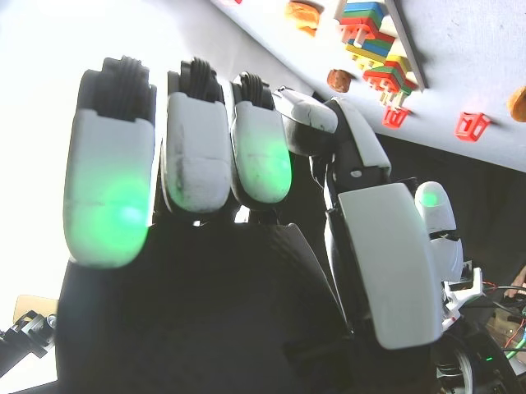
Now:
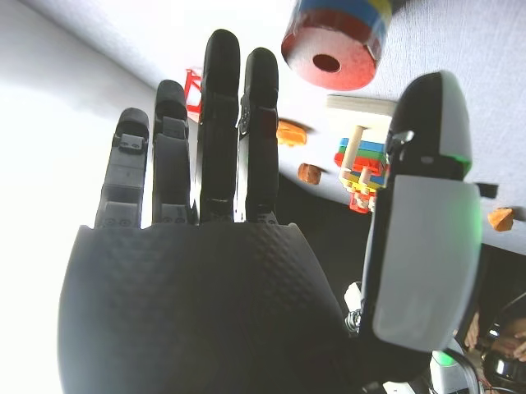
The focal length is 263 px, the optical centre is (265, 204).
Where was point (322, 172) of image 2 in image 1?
[352, 79]
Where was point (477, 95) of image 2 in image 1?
out of view
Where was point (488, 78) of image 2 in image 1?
out of view
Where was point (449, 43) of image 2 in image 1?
out of view
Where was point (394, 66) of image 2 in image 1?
out of view
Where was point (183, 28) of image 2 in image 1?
out of view
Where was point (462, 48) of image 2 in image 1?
out of view
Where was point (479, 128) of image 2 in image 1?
out of view
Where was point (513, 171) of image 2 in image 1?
[500, 17]
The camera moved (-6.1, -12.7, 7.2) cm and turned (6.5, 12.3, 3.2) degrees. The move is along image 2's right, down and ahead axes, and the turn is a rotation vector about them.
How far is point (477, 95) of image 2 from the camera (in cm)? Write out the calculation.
Same point in image 1: out of view, so can't triangulate
Depth by eye ≈ 14.5 cm
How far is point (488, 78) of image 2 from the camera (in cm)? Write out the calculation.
Same point in image 1: out of view, so can't triangulate
Depth by eye ≈ 12.9 cm
